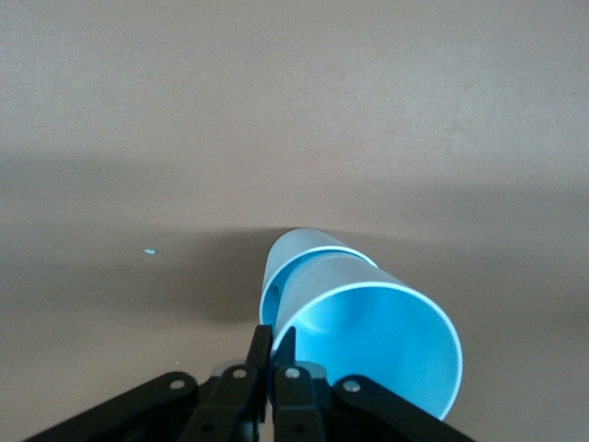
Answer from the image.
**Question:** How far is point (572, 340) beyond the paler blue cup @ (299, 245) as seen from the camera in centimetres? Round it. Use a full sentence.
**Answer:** How much farther point (572, 340) is than the paler blue cup @ (299, 245) from the camera: 12 centimeters.

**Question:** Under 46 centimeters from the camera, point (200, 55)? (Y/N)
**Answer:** Y

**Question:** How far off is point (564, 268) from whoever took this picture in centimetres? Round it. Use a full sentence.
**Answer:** By my estimate, point (564, 268) is 32 centimeters from the camera.

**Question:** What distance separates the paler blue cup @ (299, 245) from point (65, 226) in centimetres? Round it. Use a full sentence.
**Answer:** From the paler blue cup @ (299, 245) to point (65, 226) it is 17 centimeters.

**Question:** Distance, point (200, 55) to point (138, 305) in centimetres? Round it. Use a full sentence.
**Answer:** The real-world distance between point (200, 55) and point (138, 305) is approximately 19 centimeters.

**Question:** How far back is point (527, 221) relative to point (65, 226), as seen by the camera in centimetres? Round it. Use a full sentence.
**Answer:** The additional distance from the camera to point (527, 221), beyond point (65, 226), is 5 centimeters.

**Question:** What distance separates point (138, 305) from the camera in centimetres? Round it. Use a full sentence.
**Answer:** The distance from the camera to point (138, 305) is 27 centimeters.

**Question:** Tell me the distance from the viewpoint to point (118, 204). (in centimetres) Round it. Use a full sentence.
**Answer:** Relative to the camera, point (118, 204) sits at a depth of 25 centimeters.

